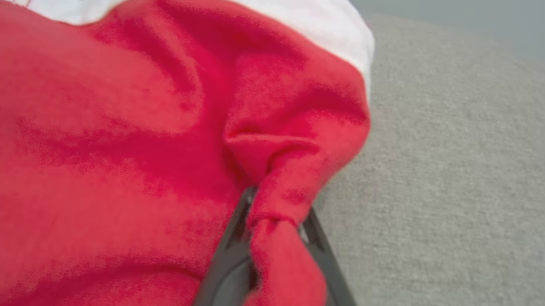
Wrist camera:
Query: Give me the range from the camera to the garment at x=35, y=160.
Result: 10.9 cm
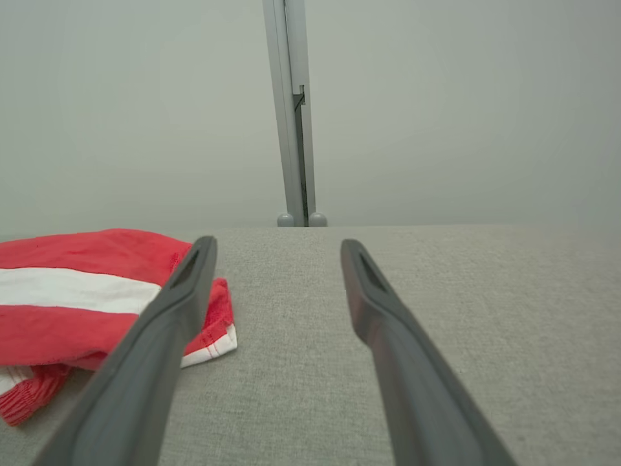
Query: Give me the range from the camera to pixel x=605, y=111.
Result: 53.1 cm
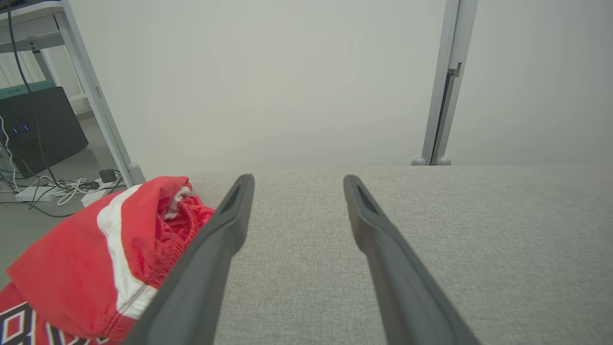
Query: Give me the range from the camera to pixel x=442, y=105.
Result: 63.0 cm
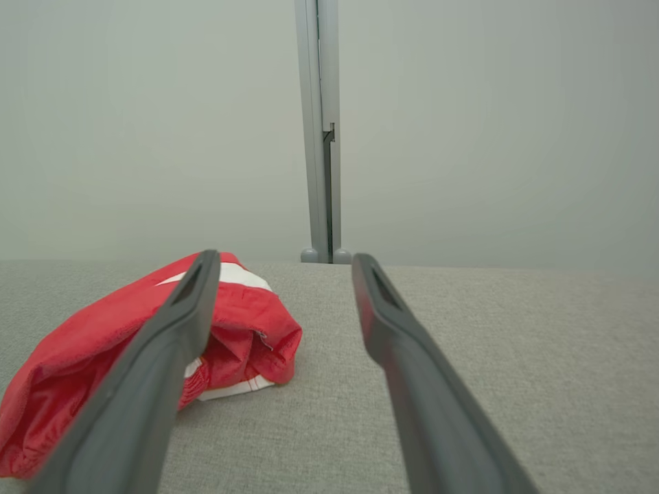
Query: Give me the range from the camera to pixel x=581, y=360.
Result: 27.3 cm
